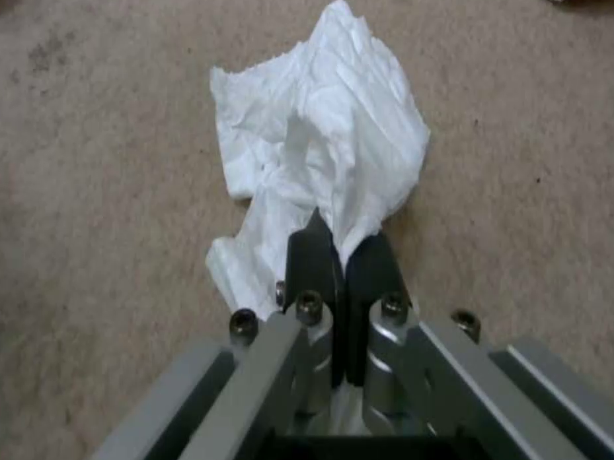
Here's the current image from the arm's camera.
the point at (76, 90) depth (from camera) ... 161mm
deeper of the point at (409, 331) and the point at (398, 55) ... the point at (398, 55)
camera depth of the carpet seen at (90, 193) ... 132mm
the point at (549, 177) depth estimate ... 125mm
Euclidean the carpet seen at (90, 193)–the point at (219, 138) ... 55mm
